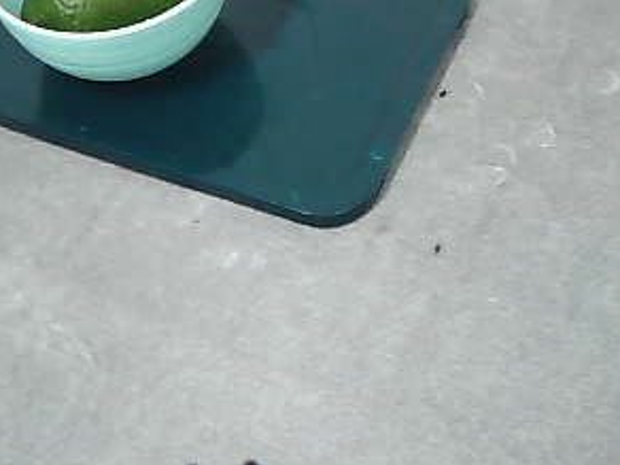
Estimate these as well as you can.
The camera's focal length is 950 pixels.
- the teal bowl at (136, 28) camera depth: 39.9 cm
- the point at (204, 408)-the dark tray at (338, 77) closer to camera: the point at (204, 408)
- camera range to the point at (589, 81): 45.0 cm
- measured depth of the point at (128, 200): 42.4 cm
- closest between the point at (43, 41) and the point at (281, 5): the point at (43, 41)
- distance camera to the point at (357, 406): 36.5 cm
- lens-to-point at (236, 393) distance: 37.0 cm
